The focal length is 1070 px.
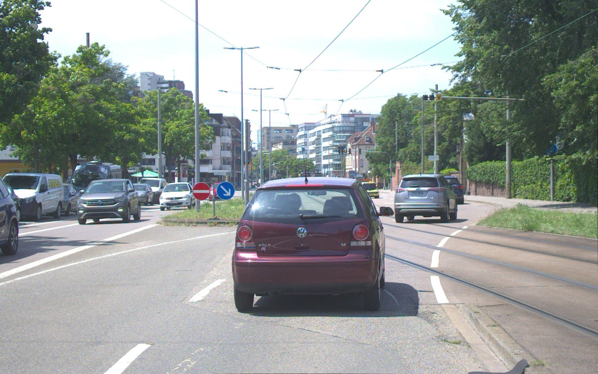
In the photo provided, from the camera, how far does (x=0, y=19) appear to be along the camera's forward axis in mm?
45162

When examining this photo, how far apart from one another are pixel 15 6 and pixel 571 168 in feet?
95.2

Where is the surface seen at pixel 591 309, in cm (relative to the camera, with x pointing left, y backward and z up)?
(-320, -1159, -137)

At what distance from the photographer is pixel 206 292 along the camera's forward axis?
13842mm

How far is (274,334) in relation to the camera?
10.4m

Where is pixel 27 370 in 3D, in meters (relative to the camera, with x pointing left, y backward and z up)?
(2.12, -8.41, -1.46)

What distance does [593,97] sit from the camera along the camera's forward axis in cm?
4466

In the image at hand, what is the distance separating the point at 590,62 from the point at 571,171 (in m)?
15.2

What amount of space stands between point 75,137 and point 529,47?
29.2 m

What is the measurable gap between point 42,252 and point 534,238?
38.6 feet

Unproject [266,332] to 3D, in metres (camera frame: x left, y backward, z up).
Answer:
(0.30, -10.40, -1.44)

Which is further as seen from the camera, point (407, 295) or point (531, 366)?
point (407, 295)

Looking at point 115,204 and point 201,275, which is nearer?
point 201,275

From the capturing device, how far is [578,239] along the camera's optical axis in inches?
970

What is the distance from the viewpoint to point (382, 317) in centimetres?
1115

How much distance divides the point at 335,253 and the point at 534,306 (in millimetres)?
2603

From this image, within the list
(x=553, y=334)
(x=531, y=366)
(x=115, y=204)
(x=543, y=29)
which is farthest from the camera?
(x=543, y=29)

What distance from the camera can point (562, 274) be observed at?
1596cm

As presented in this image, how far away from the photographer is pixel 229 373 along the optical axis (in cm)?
833

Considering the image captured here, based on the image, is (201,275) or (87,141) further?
(87,141)

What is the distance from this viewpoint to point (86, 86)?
61893 millimetres

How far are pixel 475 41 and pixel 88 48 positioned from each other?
76.1 feet

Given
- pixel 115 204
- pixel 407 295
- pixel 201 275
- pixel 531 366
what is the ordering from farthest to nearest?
pixel 115 204 → pixel 201 275 → pixel 407 295 → pixel 531 366
